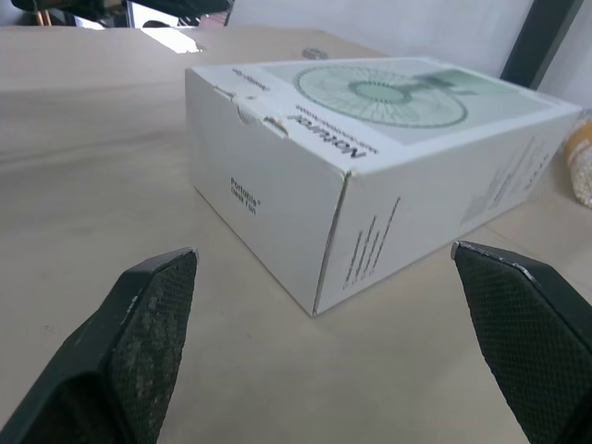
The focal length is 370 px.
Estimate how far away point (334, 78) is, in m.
0.24
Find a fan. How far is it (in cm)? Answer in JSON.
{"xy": [376, 96], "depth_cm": 22.6}
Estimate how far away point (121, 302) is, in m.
0.07
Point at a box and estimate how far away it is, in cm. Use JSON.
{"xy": [346, 166], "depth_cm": 14.0}
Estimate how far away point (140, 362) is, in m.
0.07
